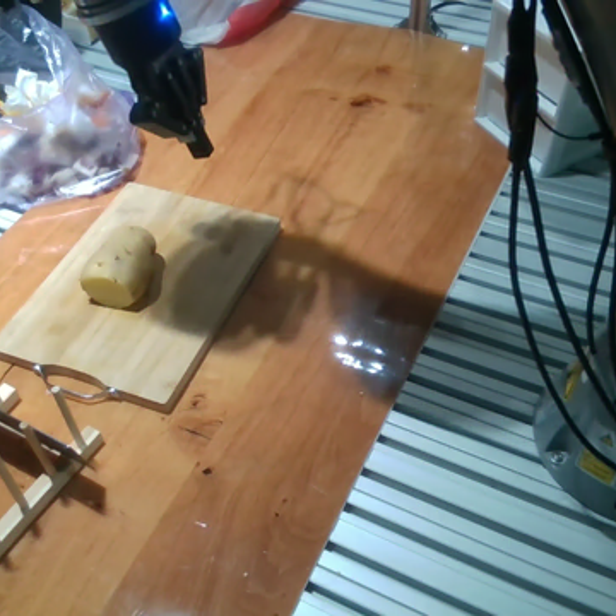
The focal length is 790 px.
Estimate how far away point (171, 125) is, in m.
0.778
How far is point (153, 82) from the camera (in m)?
0.755
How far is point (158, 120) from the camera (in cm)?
76.0
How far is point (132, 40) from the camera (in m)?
0.723
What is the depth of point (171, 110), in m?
0.791
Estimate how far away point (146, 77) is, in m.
0.747
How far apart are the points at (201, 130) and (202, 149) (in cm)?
2.0
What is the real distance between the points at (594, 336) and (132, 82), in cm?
49.3
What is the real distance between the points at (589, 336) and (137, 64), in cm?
49.1
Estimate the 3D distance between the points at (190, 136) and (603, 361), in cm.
45.9
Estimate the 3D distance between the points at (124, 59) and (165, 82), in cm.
4.6
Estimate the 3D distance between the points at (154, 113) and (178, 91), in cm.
4.2
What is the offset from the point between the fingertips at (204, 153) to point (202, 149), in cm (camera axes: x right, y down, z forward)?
0.0, 0.0, -1.8
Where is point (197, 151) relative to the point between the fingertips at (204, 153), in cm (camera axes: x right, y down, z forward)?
-0.5, 0.2, -2.1
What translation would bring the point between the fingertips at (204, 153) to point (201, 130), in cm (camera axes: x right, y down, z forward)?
-0.1, -2.0, -1.8
